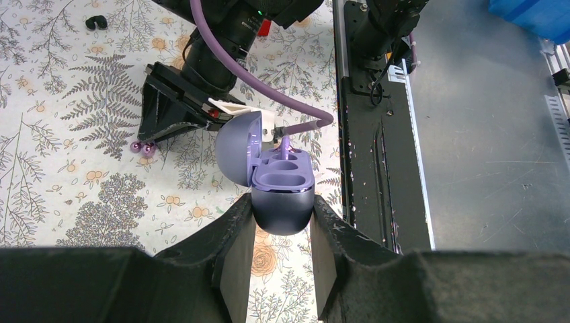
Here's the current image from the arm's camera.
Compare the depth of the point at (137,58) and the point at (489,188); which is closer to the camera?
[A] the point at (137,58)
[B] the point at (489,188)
[A]
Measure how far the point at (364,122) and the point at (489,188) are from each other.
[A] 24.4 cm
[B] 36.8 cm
[A]
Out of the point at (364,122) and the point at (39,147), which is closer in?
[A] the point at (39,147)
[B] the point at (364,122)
[A]
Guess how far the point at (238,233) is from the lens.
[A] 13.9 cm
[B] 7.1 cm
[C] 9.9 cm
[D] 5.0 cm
[C]
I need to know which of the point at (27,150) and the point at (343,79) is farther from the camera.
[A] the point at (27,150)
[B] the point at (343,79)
[B]
